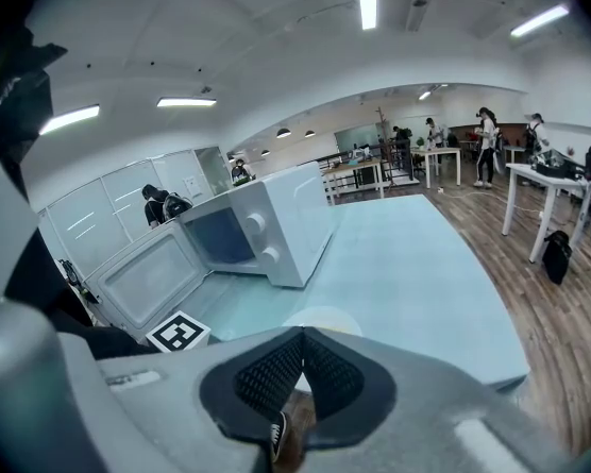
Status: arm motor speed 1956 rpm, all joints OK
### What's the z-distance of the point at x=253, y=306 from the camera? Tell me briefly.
About 0.365 m.

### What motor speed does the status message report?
The status message reports an arm motor speed of 1956 rpm.

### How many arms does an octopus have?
Eight arms

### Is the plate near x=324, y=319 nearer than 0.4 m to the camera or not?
Yes

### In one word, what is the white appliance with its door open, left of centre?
Microwave

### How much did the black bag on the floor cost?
I can't tell what the bag cost from a photo.

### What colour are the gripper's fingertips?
Black

